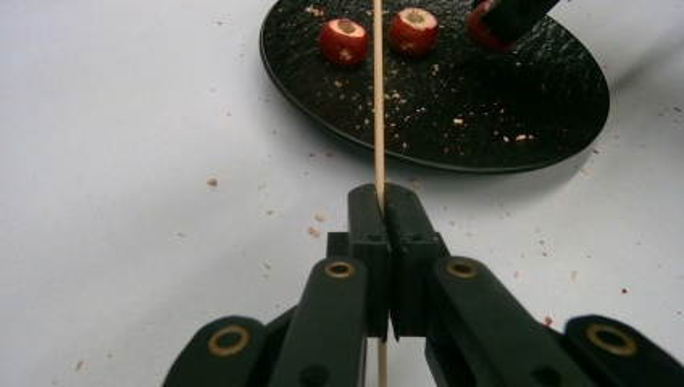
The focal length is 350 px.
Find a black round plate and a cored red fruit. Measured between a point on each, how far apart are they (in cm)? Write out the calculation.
Black round plate: pixel (492, 113), depth ~ 19.9 cm
Cored red fruit: pixel (413, 28), depth ~ 21.4 cm
Gap in the image plane ~ 7.0 cm
Depth gap = 21.4 - 19.9 = 1.5 cm
Total distance = sqrt(gap in the image plane**2 + depth gap**2) = sqrt(7.0**2 + 1.5**2) = 7.2 cm
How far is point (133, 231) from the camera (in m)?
0.147
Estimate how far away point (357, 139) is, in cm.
15.8
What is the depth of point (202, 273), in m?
0.139
